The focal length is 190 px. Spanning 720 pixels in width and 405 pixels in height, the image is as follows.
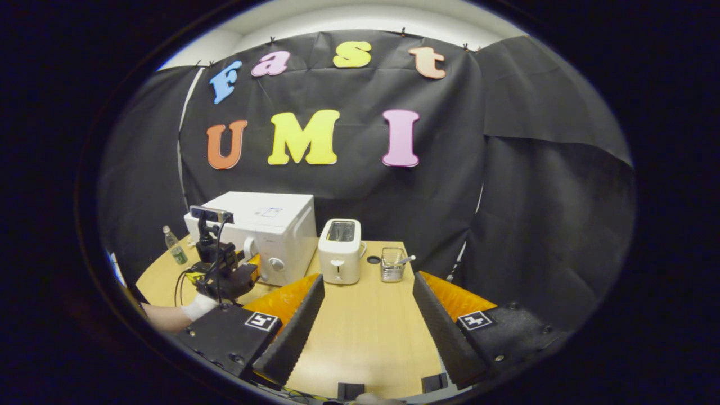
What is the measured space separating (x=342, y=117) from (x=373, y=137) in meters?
0.18

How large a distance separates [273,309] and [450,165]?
884 millimetres

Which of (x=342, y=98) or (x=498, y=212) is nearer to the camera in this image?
(x=498, y=212)

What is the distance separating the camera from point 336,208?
0.85 metres

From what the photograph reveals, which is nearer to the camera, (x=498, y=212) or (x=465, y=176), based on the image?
(x=498, y=212)

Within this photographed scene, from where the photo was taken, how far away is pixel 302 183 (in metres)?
0.83

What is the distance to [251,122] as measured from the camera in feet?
2.31

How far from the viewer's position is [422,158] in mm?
762

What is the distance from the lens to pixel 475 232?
78.3 cm

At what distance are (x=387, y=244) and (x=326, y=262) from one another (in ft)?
1.20

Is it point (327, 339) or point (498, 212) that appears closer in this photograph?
point (327, 339)

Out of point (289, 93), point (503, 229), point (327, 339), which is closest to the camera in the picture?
point (327, 339)

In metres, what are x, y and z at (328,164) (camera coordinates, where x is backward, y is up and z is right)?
(-0.801, 0.229, -0.158)

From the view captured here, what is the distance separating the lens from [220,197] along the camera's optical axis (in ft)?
1.92

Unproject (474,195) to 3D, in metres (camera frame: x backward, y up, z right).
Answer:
(-0.773, 0.071, 0.565)

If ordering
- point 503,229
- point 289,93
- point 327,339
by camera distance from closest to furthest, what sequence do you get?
point 327,339, point 503,229, point 289,93

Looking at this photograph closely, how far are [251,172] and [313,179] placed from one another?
365 millimetres

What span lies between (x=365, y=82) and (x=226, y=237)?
92.0cm

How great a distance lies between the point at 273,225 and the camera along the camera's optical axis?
40.8 centimetres

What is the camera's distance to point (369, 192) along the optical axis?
822 mm

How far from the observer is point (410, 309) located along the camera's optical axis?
42.2cm

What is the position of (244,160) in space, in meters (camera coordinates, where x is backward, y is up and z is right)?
(-0.774, 0.287, -0.631)

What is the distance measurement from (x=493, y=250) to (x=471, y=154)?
524 millimetres
